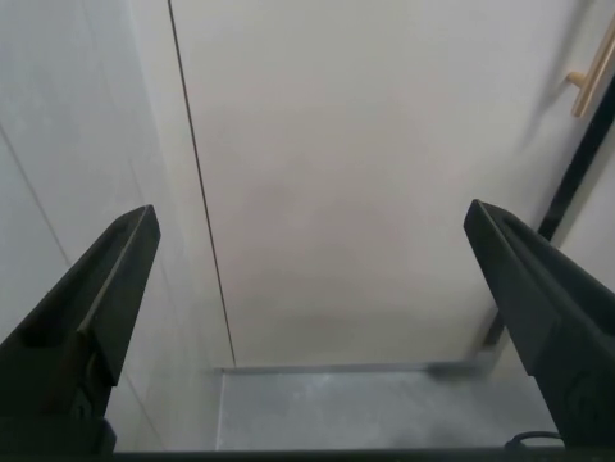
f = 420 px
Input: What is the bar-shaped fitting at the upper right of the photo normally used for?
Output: Pulling a door open or closed
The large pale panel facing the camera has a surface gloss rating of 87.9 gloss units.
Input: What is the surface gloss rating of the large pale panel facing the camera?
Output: 87.9 gloss units
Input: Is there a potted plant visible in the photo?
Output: No
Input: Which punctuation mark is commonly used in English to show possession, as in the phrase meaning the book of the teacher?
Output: The apostrophe
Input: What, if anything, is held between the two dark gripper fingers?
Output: Nothing
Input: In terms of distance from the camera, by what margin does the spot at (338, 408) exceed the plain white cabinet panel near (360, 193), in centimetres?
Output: 19.9 centimetres
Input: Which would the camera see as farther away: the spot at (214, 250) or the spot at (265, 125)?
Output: the spot at (214, 250)
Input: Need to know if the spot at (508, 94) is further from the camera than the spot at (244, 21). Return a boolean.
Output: true
